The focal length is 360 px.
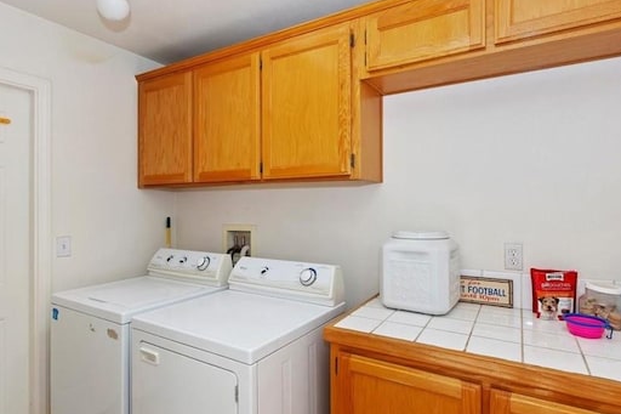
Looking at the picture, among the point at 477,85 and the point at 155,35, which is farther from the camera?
the point at 155,35

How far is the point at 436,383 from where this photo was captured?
1169 mm

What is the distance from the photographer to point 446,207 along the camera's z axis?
177cm

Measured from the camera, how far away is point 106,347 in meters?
1.61

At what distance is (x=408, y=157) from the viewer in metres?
1.86

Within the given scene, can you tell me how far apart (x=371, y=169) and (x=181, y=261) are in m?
1.33

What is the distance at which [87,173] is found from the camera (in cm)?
218

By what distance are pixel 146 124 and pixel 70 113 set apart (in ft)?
1.41

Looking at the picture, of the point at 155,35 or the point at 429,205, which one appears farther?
the point at 155,35

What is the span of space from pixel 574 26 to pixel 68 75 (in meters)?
2.46

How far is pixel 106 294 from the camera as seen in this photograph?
6.28 feet

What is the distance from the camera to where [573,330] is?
4.17ft

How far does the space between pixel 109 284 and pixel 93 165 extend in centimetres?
73

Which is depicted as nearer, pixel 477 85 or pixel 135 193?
pixel 477 85

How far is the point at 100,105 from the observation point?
7.31 ft

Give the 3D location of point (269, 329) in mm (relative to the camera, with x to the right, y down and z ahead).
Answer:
(-157, 474, 1405)

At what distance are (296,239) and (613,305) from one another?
1.49 m

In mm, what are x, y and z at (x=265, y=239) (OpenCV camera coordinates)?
(-294, 210, 2329)

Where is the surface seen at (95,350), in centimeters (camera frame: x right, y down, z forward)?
(-99, 65, 166)

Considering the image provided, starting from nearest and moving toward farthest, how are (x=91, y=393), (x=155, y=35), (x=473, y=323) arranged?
1. (x=473, y=323)
2. (x=91, y=393)
3. (x=155, y=35)

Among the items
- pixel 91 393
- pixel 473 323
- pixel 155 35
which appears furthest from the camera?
pixel 155 35

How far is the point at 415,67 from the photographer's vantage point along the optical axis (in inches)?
58.8

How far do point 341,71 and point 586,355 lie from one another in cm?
139
